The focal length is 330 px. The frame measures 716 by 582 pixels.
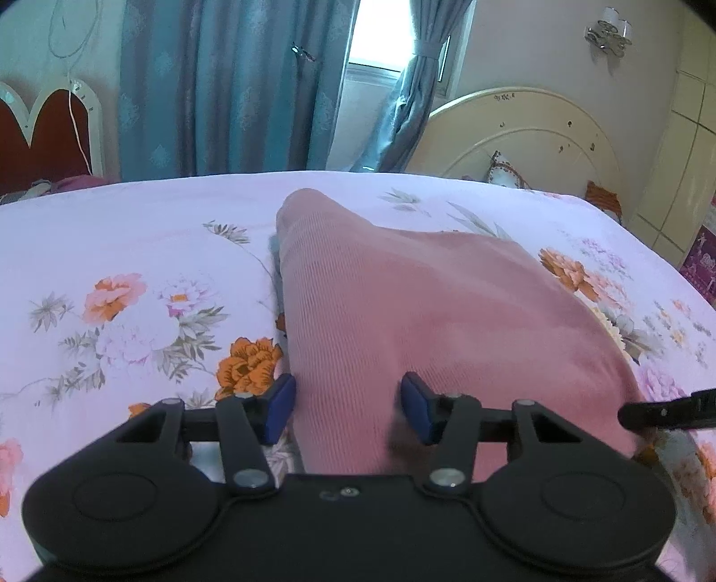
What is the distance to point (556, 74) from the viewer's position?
3.809 ft

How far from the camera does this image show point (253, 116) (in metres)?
1.06

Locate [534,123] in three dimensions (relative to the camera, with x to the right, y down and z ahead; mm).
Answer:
(925, -882, 1294)

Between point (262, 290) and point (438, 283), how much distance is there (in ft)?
0.43

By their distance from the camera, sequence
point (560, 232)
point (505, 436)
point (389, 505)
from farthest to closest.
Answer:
1. point (560, 232)
2. point (505, 436)
3. point (389, 505)

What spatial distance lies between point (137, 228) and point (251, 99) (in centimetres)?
97.3

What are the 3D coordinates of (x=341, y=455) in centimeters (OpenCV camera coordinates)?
(-0.3, 6.2, 12.4)

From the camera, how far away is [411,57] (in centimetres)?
101.8

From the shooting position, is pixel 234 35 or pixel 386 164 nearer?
pixel 234 35

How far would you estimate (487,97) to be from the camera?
3.929 feet

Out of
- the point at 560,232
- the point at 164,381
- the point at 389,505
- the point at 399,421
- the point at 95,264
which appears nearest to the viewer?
the point at 389,505

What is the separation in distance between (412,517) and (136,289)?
0.848 feet

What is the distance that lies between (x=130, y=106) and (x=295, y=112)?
0.63m

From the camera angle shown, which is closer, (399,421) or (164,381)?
(399,421)

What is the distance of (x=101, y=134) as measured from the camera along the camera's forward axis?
926 mm

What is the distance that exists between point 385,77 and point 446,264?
127.2 cm

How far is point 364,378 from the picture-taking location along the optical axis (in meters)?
0.14

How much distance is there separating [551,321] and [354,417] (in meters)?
0.18

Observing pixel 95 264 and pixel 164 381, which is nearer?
pixel 164 381

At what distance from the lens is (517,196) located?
58.1cm

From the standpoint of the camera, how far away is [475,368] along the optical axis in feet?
0.56

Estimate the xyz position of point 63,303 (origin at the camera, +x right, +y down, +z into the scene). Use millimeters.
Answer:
(-239, 2, 202)

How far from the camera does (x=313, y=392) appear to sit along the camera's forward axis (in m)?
0.14
